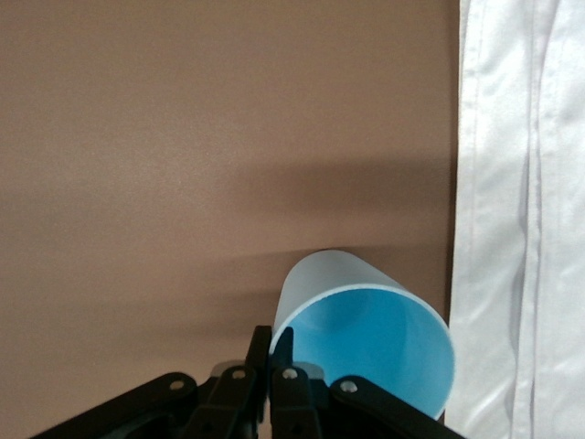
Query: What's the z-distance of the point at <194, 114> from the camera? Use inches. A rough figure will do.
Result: Estimated at 8 inches.
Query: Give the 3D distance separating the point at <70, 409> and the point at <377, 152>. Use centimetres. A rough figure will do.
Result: 25 centimetres
